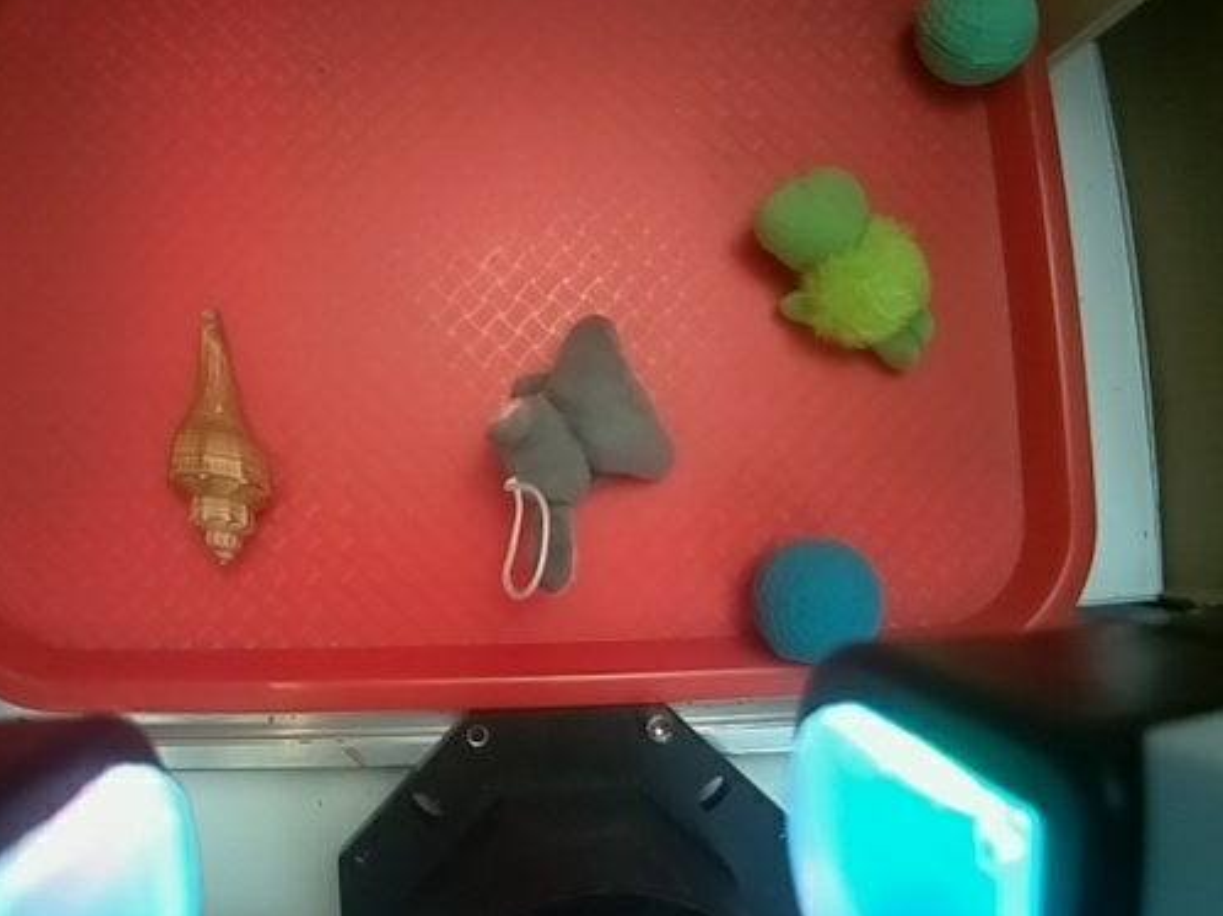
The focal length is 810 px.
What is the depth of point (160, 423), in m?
0.285
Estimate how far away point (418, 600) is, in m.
0.281
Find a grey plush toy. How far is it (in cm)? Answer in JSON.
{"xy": [583, 435], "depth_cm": 26.1}
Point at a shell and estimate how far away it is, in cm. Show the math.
Position in the image: (217, 445)
Edges: (170, 453), (247, 427)
Span in the image = √((247 − 170)² + (453 − 427)²) = 81 px
True span ≈ 2.7 cm
Distance from the camera = focal length × true span ÷ span in the image = 810 × 2.7 ÷ 81 = 27.0 cm
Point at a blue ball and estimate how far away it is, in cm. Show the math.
Position in the image: (816, 600)
Edges: (758, 624), (876, 570)
Span in the image = √((876 − 758)² + (624 − 570)²) = 130 px
True span ≈ 4.3 cm
Distance from the camera = focal length × true span ÷ span in the image = 810 × 4.3 ÷ 130 = 26.8 cm
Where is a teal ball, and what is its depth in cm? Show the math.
Position in the image: (976, 23)
Edges: (917, 27), (1037, 27)
Span in the image = 1037 − 917 = 120 px
True span ≈ 4.3 cm
Distance from the camera = focal length × true span ÷ span in the image = 810 × 4.3 ÷ 120 = 29.0 cm
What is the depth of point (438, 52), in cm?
30.0
